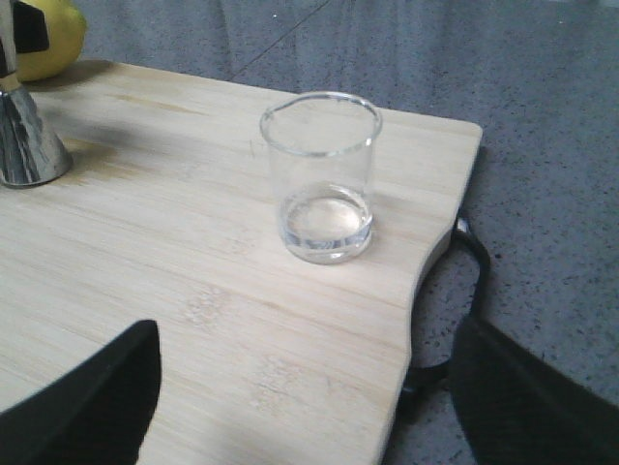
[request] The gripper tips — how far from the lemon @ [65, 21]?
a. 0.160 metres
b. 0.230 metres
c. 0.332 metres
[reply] c
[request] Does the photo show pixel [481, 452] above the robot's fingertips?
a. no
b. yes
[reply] a
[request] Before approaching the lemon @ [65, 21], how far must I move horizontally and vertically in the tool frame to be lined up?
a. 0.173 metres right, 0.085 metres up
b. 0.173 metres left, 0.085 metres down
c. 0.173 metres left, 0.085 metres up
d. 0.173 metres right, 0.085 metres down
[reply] c
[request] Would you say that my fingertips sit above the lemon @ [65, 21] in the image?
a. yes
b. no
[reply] b
